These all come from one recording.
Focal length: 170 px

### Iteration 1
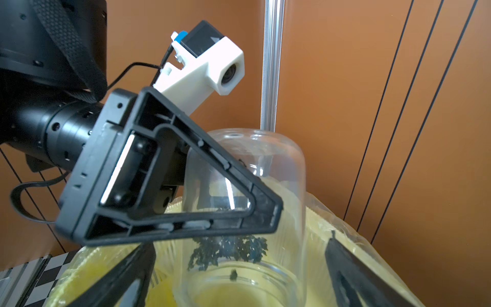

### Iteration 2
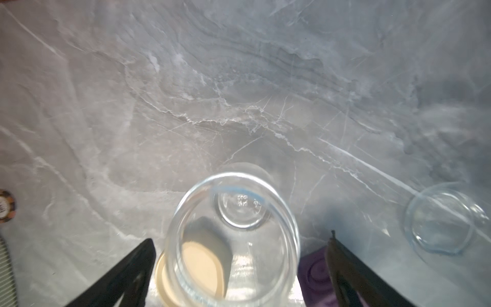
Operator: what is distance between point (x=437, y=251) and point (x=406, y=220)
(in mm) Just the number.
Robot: 43
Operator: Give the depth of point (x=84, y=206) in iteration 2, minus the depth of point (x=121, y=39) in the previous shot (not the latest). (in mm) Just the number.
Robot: -181
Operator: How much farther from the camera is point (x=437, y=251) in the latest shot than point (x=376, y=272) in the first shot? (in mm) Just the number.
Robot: 26
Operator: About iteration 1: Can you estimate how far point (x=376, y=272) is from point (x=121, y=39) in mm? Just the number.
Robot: 583
